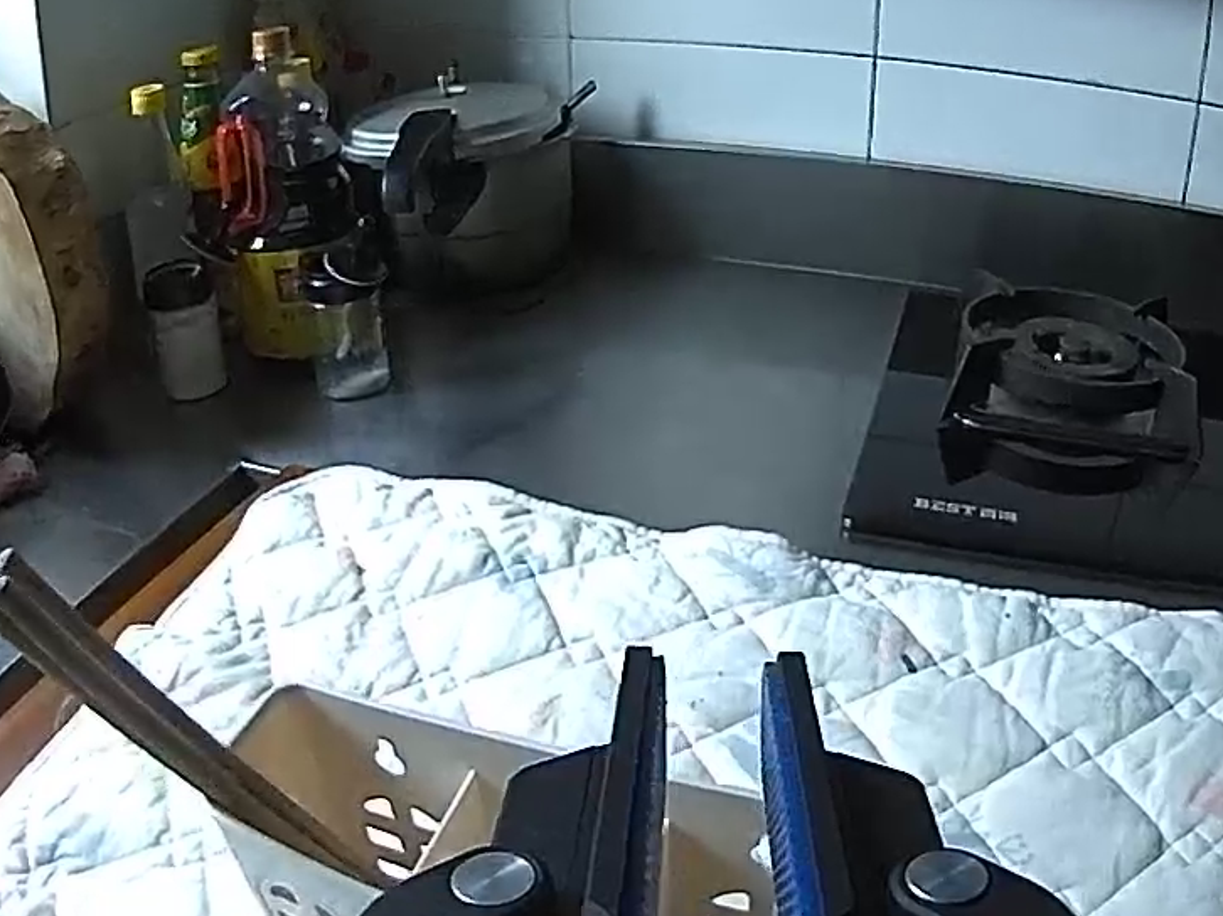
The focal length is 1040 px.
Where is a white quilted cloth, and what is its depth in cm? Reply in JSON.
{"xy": [1203, 777], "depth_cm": 44.2}
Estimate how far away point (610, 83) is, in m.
1.076
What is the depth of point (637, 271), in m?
1.068
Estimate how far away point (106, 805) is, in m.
0.413
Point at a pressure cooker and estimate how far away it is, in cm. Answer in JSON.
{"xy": [464, 169], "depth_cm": 89.1}
